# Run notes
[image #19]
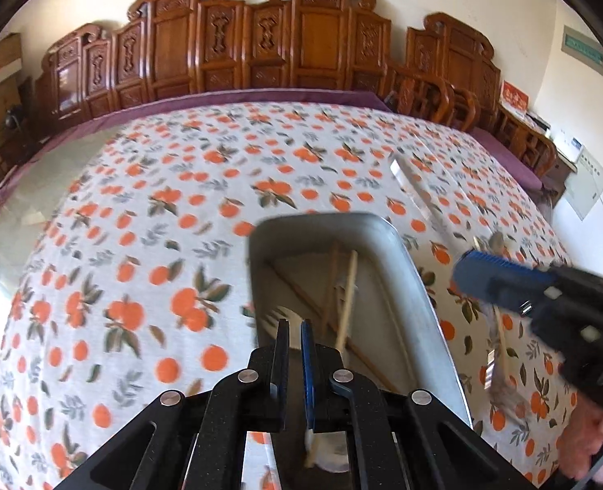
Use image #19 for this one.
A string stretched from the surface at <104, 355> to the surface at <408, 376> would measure 10.3 in.
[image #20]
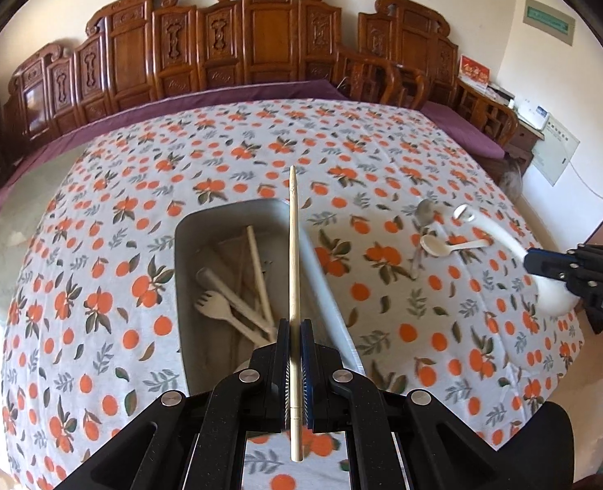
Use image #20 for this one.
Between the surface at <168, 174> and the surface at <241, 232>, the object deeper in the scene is the surface at <168, 174>.
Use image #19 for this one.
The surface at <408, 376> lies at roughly 6.7 in from the camera.
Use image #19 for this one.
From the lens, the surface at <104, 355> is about 6.0 in away.
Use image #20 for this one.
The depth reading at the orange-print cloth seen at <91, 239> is 10.6 in.
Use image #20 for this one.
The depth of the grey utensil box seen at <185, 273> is 8.8 in.
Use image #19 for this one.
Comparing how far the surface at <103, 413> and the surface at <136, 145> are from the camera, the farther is the surface at <136, 145>.
